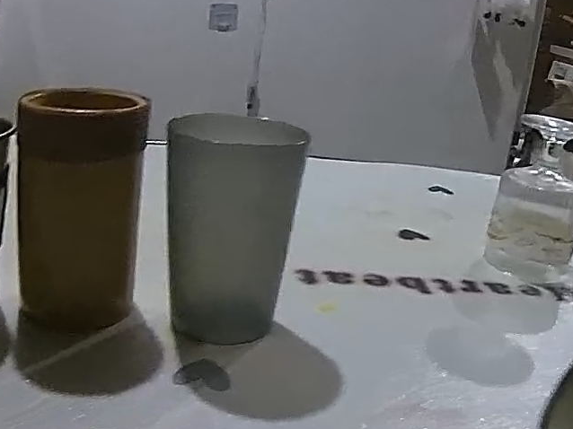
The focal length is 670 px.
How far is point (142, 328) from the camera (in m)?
0.35
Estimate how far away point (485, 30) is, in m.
1.32
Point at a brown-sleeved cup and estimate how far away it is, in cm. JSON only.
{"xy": [81, 141], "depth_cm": 30.1}
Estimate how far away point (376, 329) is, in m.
0.40
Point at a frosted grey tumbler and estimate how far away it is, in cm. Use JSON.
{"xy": [236, 169], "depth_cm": 31.4}
